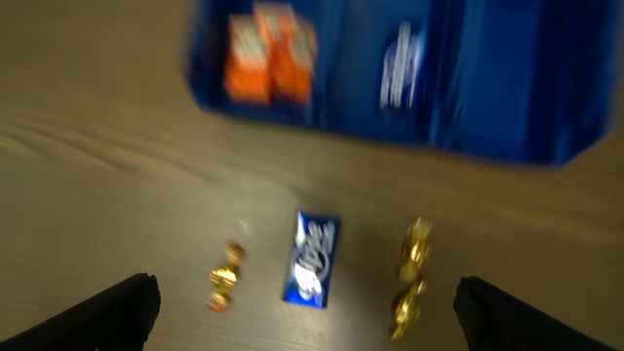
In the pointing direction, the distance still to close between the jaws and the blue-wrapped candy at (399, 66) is 10.0 inches.
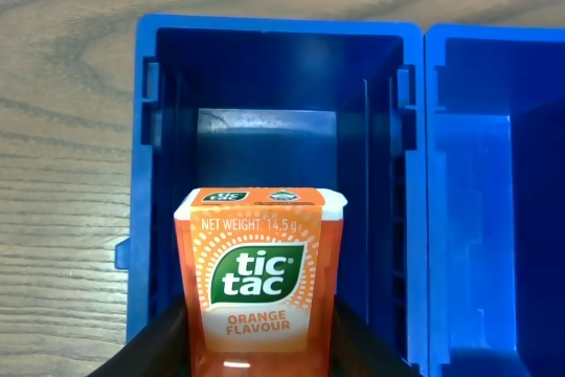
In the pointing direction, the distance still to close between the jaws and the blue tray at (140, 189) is 1.0 inches.
